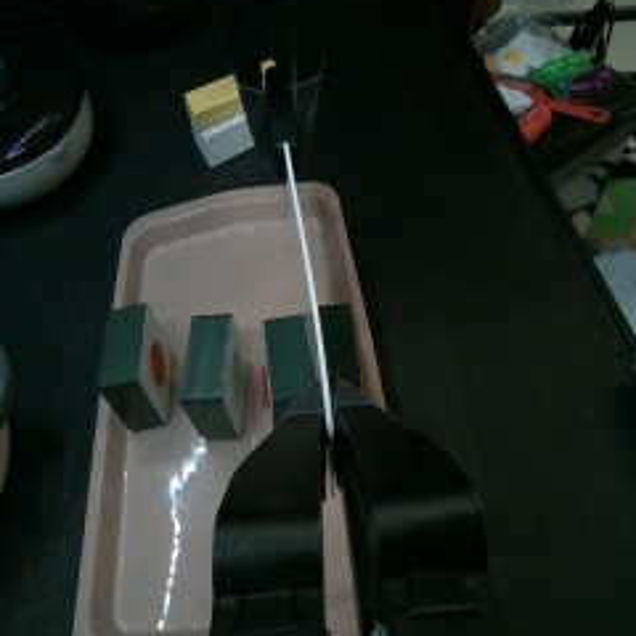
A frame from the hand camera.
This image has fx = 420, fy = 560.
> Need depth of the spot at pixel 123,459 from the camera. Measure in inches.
9.5
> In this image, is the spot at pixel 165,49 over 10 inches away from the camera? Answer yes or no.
yes
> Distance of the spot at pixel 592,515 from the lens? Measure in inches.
8.6
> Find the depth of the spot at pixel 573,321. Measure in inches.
10.9
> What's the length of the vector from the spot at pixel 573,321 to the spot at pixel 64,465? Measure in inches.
13.0
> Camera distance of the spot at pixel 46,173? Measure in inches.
13.6
